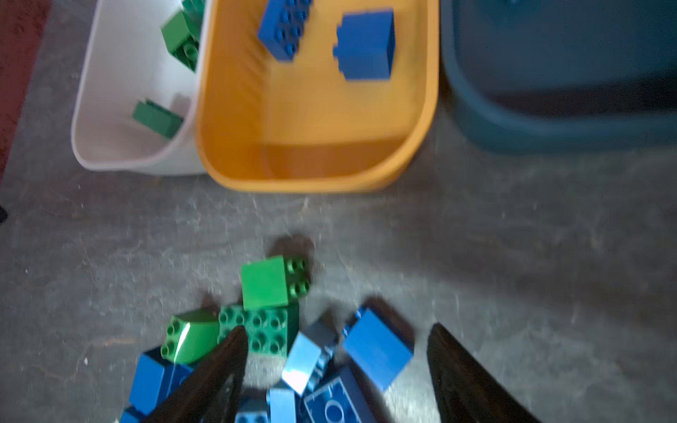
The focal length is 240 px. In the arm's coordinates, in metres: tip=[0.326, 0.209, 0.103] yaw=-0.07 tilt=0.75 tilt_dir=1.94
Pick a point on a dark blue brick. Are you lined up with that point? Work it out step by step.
Dark blue brick: pixel (377, 350)
Where the gripper would land if lowered straight down: (377, 301)
Error right in the image: about 0.003 m
Error up in the image: about -0.027 m
Image right, in the arm's axes = (cos(yaw), sin(yaw)) = (cos(-0.07), sin(-0.07)) = (0.998, -0.070)
Image up, in the arm's axes = (-sin(yaw), cos(yaw)) = (0.070, 0.998)
Move = error right * image right + error up * image up = 0.003 * (0.998, -0.070) + (-0.027) * (0.070, 0.998) = (0.001, -0.027) m
Target = tip + move = (0.326, 0.209) + (0.001, -0.027) = (0.327, 0.182) m
Length of the move = sqrt(0.001^2 + (-0.027)^2) = 0.027 m
Lined up (within 0.02 m)? 0.027 >= 0.02, so no
